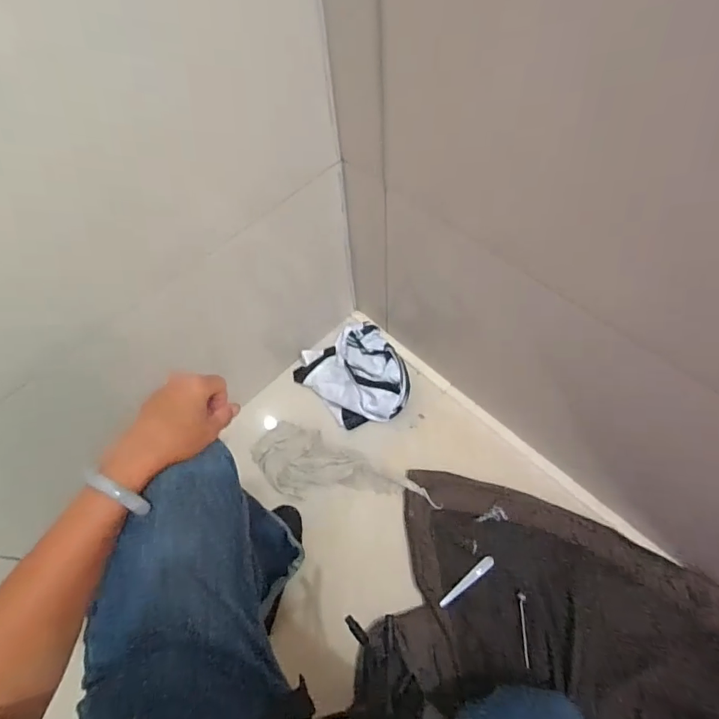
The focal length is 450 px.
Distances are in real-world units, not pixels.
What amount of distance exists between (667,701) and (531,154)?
0.829 m

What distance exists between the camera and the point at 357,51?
54.9cm

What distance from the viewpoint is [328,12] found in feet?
1.775

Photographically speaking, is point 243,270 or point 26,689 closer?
point 26,689

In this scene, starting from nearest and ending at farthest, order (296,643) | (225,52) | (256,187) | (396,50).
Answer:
1. (396,50)
2. (225,52)
3. (296,643)
4. (256,187)

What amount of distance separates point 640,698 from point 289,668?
55.5 centimetres

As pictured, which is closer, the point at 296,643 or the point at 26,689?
the point at 26,689

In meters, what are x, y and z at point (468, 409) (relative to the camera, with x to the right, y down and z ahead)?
(0.226, 0.105, 0.931)

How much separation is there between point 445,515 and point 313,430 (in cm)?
31.4

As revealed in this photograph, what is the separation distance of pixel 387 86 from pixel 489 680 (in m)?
0.862

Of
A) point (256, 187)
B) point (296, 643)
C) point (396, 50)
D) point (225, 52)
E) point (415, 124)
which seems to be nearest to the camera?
point (396, 50)

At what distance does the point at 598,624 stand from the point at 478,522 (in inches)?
9.35

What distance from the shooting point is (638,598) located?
73.3 cm

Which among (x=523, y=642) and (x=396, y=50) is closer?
(x=396, y=50)

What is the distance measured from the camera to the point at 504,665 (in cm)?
69.8

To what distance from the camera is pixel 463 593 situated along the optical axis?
29.20 inches

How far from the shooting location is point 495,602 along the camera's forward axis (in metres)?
0.748

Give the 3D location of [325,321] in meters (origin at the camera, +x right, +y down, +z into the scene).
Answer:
(-0.079, -0.087, 1.046)

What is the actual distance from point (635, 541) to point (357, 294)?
0.710 metres

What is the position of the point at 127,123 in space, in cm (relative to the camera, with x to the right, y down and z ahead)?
(-32.4, -32.9, 63.3)

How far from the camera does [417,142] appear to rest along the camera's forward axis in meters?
0.601

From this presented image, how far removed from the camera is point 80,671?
414 mm

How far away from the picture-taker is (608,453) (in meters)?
0.867
